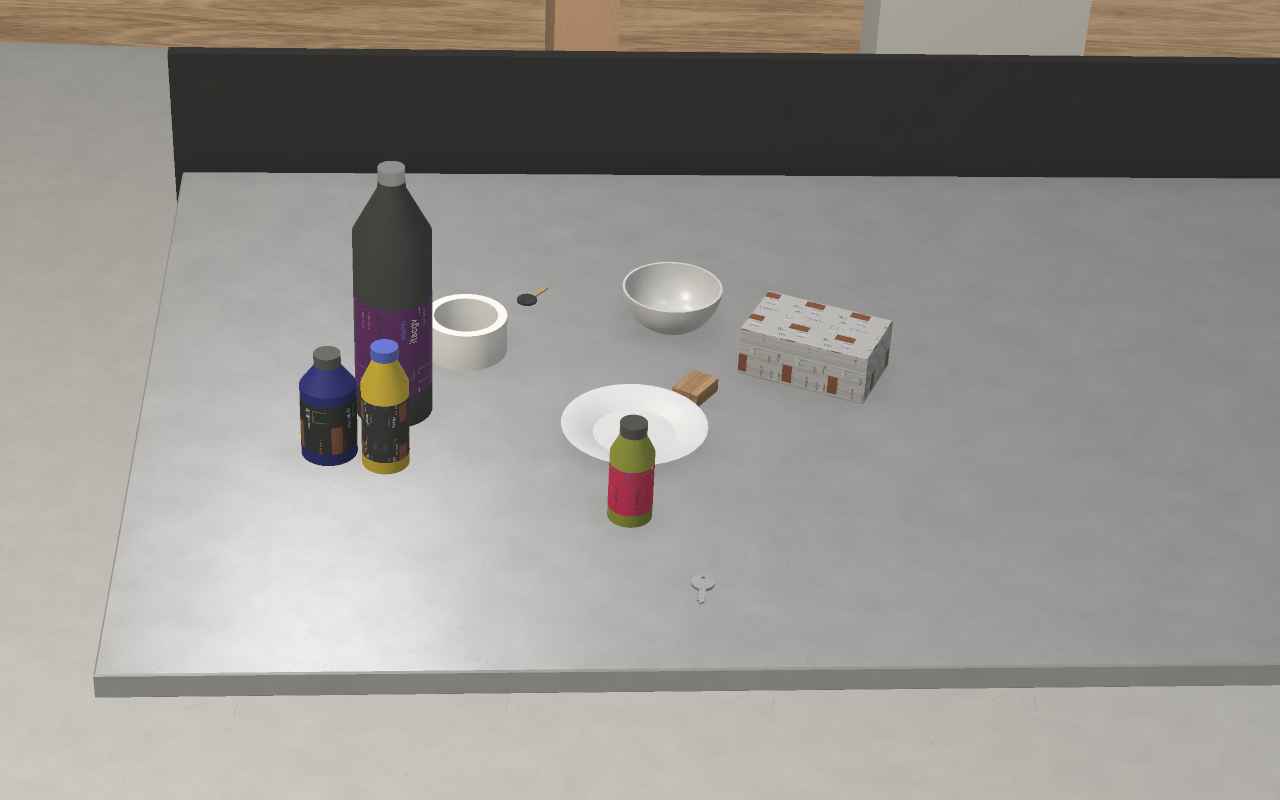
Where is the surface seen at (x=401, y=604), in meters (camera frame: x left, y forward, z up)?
(0.245, 2.607, -0.210)

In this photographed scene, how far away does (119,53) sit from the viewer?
545.0cm

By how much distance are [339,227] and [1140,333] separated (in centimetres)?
102.5

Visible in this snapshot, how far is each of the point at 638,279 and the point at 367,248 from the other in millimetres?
458

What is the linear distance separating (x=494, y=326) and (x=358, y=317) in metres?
0.215

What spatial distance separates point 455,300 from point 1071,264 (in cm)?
81.3

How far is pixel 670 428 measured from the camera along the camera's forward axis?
289.7cm

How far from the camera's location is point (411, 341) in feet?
9.269

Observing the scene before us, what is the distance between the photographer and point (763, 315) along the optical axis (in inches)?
118.20

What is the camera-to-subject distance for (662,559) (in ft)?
8.830

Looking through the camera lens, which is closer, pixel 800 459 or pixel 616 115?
pixel 800 459

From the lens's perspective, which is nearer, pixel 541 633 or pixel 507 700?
pixel 541 633

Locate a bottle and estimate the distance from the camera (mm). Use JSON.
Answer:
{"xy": [394, 285], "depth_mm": 2779}

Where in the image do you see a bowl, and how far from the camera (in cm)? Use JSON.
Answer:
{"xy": [672, 296], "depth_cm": 312.8}

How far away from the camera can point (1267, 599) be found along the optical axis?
267.7 cm

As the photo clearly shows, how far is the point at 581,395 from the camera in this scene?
2.925m

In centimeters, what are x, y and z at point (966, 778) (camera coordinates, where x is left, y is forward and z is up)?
(-46.2, 358.8, -53.6)

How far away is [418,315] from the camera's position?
2814mm

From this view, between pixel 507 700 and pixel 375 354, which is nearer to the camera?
pixel 375 354
